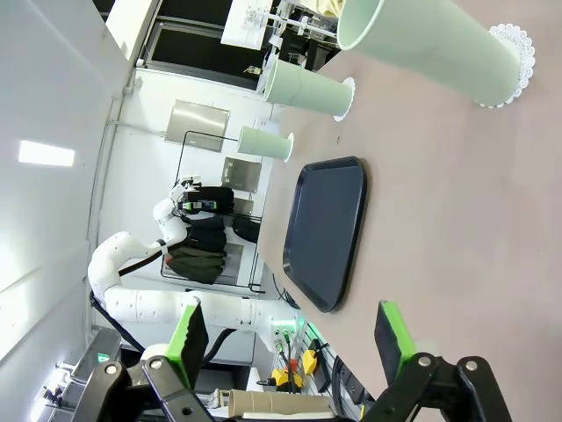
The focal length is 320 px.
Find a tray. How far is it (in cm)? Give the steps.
Pixel: (325, 220)
Endpoints: (309, 298), (337, 159)
Size in the image = sqrt((337 - 309)^2 + (298 - 159)^2) = 142 px
Real size ≈ 26.4 cm
Distance from the camera = focal length * real size / size in the image = 320 * 26.4 / 142 = 59.5 cm
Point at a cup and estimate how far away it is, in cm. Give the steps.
Pixel: (255, 142)
Endpoints: (263, 156), (267, 133)
Size in the image = sqrt((267 - 263)^2 + (156 - 133)^2) = 23 px
Real size ≈ 7.0 cm
Distance from the camera = focal length * real size / size in the image = 320 * 7.0 / 23 = 97.4 cm
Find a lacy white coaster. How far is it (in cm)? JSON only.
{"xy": [349, 83], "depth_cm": 59.6}
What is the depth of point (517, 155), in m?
0.219
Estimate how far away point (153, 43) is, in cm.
377.8
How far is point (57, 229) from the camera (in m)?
2.686
